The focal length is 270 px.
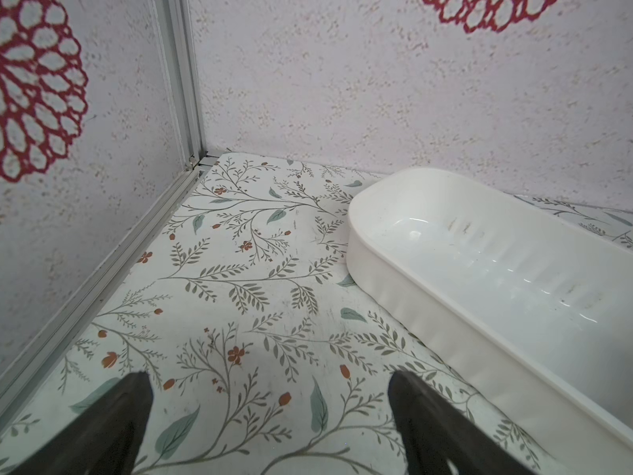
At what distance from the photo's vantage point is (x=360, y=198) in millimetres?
254

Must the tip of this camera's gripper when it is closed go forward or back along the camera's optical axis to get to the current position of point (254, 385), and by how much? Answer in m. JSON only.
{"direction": "forward", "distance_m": 0.090}

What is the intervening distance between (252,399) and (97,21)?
14.48 inches

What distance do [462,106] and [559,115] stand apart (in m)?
0.112

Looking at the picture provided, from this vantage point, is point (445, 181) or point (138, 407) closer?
point (138, 407)

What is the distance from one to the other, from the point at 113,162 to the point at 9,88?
118 millimetres

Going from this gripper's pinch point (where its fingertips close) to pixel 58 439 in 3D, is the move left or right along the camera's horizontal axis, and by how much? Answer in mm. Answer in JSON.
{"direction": "left", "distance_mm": 39}

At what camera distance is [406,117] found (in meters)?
0.394

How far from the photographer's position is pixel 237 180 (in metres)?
0.354

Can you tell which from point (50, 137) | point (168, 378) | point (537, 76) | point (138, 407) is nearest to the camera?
point (138, 407)

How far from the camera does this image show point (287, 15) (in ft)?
1.078

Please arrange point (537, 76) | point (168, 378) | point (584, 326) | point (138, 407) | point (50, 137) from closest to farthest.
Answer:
point (138, 407) < point (168, 378) < point (50, 137) < point (584, 326) < point (537, 76)

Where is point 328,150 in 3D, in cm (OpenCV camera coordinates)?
(1.5, -13.0, 42.7)

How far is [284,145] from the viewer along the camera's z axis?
1.405 ft

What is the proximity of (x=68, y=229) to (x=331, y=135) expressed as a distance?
0.356 metres

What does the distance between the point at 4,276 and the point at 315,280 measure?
27.4cm

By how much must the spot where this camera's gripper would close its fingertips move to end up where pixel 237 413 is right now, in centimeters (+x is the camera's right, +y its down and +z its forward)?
(-3.9, 6.0, 7.7)

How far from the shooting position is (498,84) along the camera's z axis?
1.194 ft

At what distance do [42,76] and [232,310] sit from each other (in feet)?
0.840

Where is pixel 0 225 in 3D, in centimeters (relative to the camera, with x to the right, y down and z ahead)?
(-26.4, -0.9, 18.5)

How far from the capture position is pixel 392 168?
1.430ft

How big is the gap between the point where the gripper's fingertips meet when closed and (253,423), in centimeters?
10.2

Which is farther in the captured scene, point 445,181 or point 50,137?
point 445,181

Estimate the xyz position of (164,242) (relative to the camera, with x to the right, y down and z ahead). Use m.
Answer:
(-0.162, 0.005, 0.263)

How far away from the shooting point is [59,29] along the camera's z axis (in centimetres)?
20.7

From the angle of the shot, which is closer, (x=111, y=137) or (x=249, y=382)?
(x=249, y=382)

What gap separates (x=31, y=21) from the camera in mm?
184
